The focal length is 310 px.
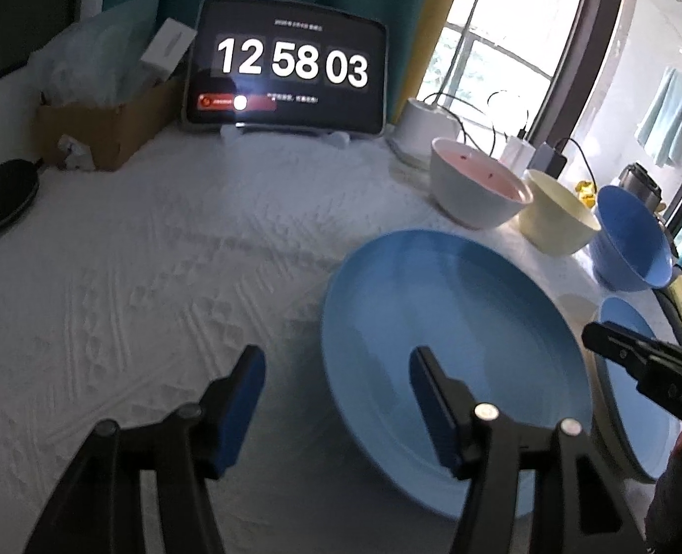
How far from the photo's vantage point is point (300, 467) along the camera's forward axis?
11.2cm

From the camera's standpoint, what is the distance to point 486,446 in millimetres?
61

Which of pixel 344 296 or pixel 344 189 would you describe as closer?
pixel 344 296

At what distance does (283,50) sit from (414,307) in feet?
1.029

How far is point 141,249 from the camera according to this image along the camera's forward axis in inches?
6.54

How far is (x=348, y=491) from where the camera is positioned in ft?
0.357

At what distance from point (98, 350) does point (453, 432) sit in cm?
16.2

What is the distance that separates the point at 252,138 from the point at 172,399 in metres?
0.277

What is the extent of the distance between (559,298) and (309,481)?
0.918 feet

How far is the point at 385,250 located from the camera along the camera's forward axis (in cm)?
19.2

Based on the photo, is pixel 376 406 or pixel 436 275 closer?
pixel 376 406

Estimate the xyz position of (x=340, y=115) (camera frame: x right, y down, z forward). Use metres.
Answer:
(0.000, -0.194, 0.330)

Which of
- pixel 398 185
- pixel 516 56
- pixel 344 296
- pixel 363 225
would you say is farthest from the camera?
pixel 516 56

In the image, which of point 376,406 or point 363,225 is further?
point 363,225

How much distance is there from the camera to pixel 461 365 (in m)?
0.166

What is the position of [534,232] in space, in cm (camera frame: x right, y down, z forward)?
(22.2, -5.1, 29.5)

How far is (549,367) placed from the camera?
175mm

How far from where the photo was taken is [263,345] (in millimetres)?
148

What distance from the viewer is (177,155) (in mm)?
248

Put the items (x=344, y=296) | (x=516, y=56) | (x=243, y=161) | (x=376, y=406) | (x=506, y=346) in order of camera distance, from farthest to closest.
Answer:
(x=516, y=56)
(x=243, y=161)
(x=506, y=346)
(x=344, y=296)
(x=376, y=406)

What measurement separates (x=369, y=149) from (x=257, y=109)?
0.465 ft

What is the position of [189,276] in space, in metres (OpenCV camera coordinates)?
(-0.089, 0.000, 0.163)

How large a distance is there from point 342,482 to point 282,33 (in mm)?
410
